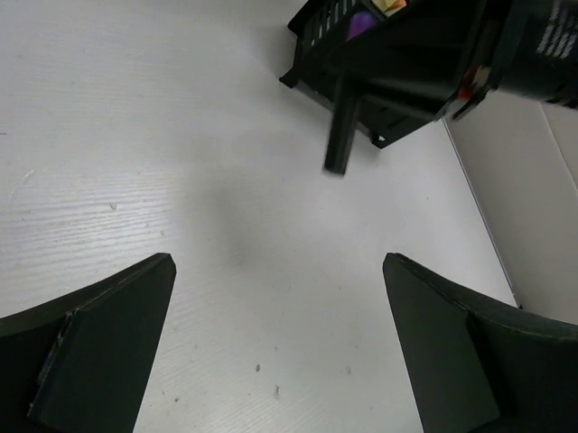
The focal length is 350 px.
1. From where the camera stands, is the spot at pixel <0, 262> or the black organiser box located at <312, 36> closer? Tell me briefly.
That's the spot at pixel <0, 262>.
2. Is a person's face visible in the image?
No, none is visible.
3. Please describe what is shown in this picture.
A pale, marked surface is seen between two dark gripper fingers, with a black container holding purple and yellow items near the top and a blurred black mechanical-looking object in front of it.
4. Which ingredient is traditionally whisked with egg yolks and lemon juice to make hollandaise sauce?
Melted butter.
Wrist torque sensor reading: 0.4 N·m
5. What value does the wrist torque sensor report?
The wrist torque sensor reports 0.4 N·m.
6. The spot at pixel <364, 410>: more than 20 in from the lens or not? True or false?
False.
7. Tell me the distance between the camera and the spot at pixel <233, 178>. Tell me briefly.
Approximately 13.3 in.
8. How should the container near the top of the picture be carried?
Upright, with a steady grip.
